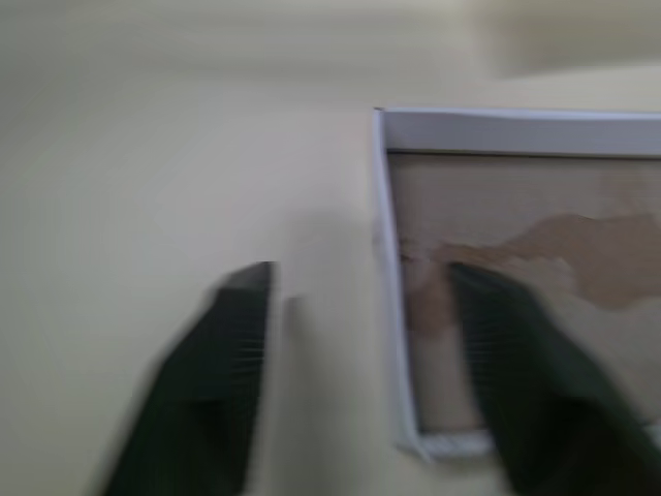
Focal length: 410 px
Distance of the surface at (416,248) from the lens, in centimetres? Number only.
12.2
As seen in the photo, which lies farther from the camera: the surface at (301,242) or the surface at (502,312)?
surface at (301,242)
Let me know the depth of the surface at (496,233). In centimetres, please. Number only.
12.7
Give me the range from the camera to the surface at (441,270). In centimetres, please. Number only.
12.0
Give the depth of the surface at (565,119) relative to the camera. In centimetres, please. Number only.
13.5
